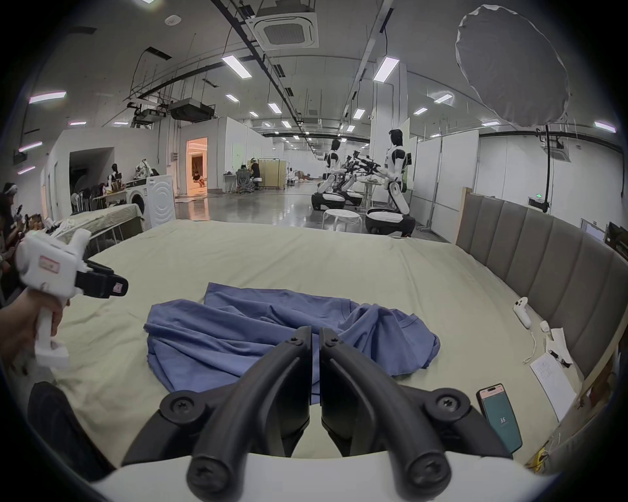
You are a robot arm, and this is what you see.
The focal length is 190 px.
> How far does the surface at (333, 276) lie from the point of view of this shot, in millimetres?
561
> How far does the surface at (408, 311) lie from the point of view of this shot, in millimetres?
416
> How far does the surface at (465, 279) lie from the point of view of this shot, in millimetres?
569
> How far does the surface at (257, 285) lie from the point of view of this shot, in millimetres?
484
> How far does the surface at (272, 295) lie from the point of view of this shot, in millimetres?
435
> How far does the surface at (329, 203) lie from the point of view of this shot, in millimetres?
3809
